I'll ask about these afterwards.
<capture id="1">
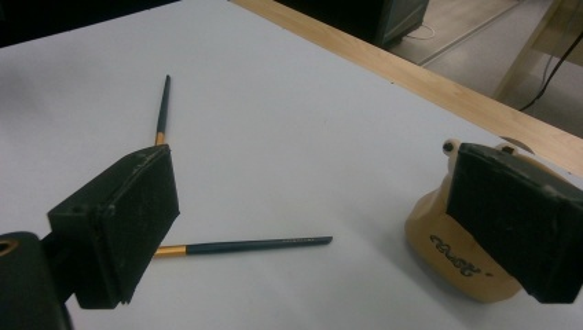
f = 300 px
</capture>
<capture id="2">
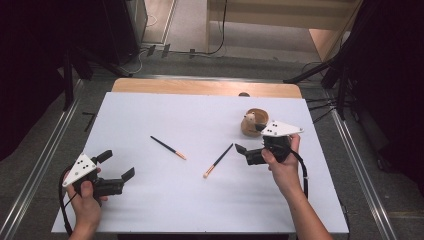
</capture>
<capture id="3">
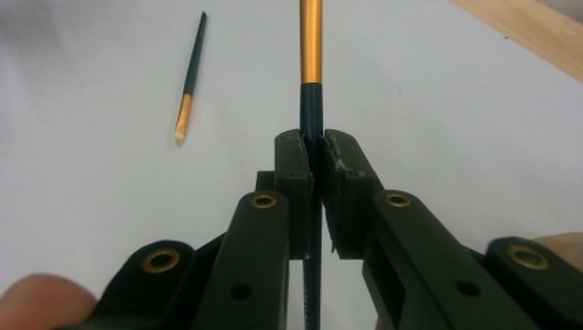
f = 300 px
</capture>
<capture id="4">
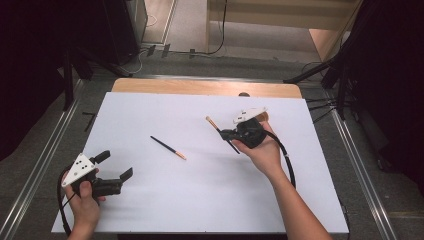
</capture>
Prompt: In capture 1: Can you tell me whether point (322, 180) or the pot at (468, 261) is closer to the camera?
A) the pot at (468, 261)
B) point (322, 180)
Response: A

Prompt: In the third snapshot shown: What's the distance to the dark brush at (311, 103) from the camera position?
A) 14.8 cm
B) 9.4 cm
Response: B

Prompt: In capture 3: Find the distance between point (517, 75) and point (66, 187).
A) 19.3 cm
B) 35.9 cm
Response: B

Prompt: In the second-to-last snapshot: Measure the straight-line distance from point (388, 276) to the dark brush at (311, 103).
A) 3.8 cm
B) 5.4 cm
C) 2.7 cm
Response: B

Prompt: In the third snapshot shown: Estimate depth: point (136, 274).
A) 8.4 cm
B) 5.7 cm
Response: B

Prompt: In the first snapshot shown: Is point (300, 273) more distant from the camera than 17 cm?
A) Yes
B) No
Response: A

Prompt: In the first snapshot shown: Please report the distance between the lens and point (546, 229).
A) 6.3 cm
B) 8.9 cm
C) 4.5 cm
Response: A

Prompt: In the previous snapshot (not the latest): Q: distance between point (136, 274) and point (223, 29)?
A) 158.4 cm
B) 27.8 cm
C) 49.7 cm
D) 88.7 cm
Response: B

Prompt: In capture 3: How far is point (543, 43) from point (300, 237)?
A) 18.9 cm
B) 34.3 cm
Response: B

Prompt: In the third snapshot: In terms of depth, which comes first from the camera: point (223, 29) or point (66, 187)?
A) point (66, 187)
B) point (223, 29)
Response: A

